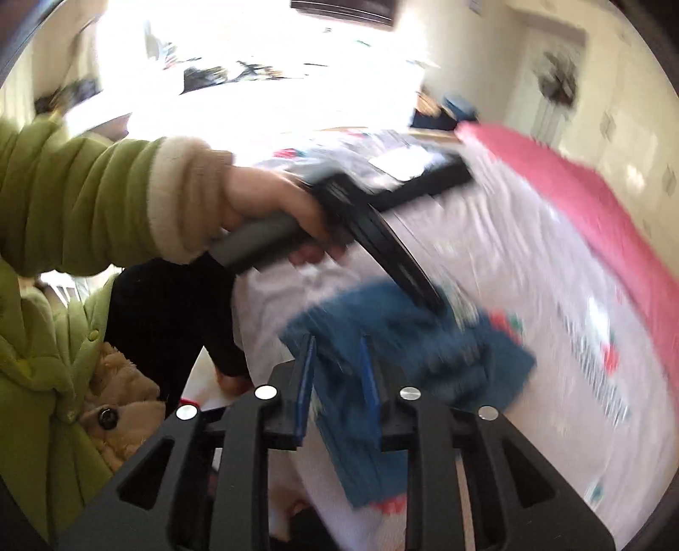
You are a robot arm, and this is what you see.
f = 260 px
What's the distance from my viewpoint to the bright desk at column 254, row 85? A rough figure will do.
40 inches
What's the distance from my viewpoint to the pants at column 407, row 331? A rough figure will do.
9 inches
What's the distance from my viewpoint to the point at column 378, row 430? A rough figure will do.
3 inches
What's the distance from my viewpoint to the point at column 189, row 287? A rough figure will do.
13 inches
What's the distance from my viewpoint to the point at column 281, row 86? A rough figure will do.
43 inches
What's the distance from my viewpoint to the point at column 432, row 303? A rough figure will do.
8 inches
